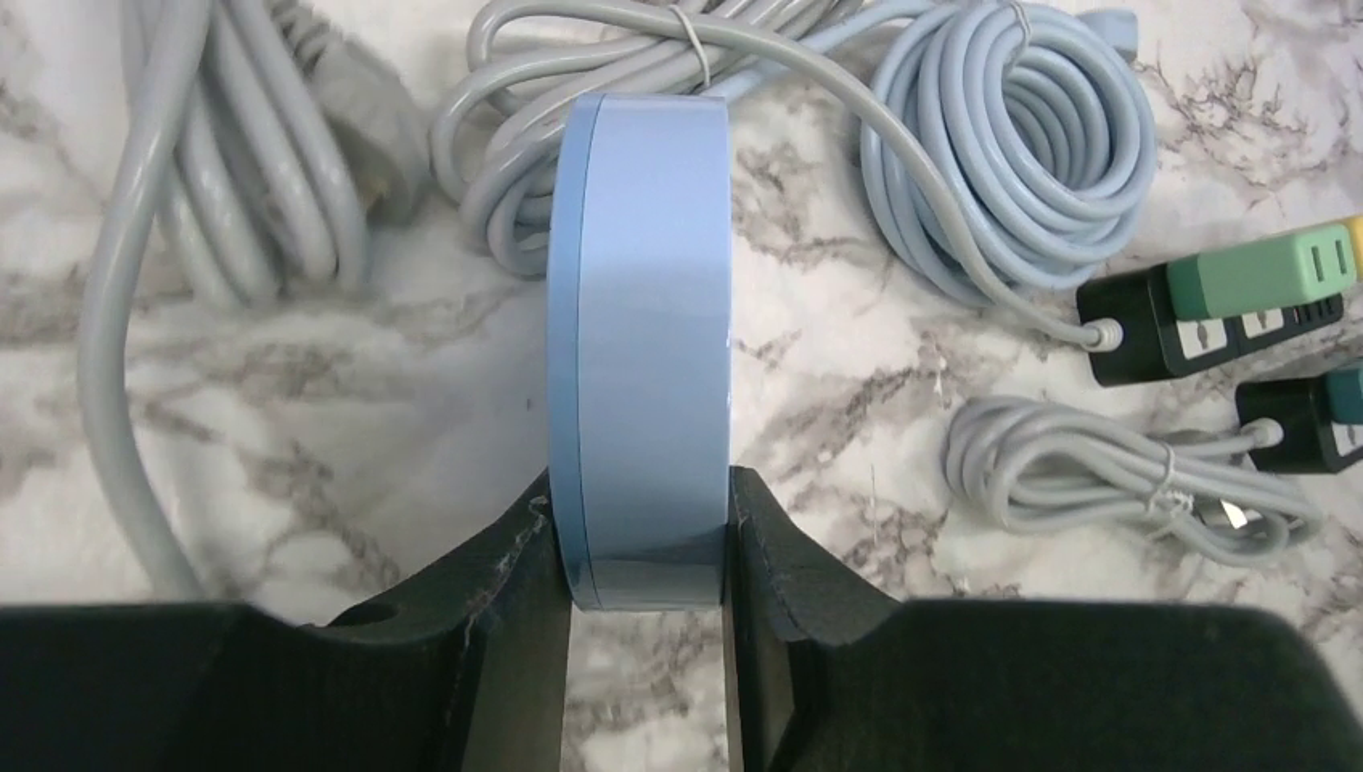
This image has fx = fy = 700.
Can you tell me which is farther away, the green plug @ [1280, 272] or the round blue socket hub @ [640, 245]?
Probably the green plug.

